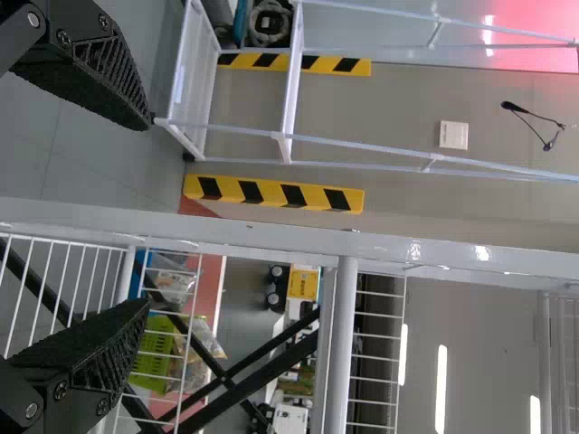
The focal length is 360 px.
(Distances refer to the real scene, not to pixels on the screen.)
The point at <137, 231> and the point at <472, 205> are 1.50 m apart.
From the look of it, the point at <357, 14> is 1.70 m from the camera.
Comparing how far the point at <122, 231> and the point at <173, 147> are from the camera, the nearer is the point at <122, 231>.
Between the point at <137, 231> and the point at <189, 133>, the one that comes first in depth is the point at <137, 231>.
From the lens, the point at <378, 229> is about 1.95 m away.
